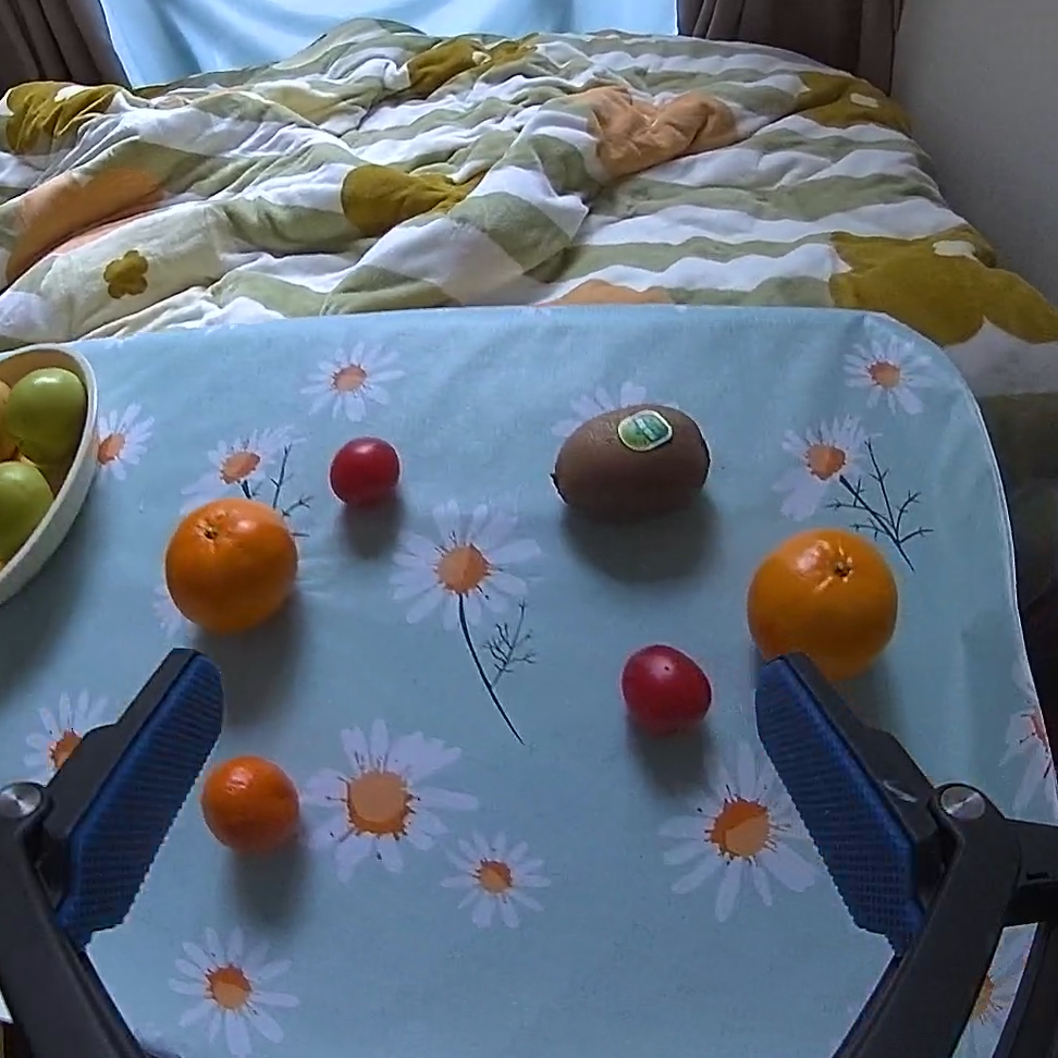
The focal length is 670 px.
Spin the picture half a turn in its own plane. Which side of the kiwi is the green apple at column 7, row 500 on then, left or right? right
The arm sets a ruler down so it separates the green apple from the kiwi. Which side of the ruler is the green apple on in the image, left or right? left
